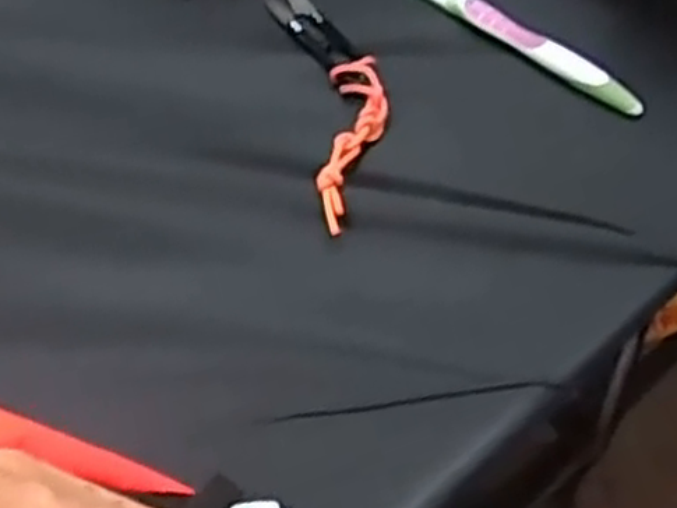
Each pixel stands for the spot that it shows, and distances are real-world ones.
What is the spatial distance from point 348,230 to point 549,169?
0.118 meters

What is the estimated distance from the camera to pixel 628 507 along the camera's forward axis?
3.885 ft

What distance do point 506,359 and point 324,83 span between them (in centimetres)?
18.9

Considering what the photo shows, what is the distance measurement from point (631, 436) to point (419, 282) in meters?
0.815

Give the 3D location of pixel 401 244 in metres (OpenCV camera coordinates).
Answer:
(0.030, -0.004, 0.481)

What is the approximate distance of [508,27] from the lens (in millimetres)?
549

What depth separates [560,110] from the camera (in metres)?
0.534

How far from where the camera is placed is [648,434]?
3.926 ft

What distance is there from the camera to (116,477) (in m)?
0.343

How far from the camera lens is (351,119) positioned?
20.86 inches

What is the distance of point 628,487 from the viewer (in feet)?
3.904

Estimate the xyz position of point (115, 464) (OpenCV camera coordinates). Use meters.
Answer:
(-0.076, 0.071, 0.346)

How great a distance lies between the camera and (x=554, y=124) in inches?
21.03

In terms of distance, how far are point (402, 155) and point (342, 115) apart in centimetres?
4.4

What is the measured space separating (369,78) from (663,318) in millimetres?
418

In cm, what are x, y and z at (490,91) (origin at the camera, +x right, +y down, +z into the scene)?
(8.2, -8.8, 54.3)

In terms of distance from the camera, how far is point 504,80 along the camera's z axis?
0.542 meters
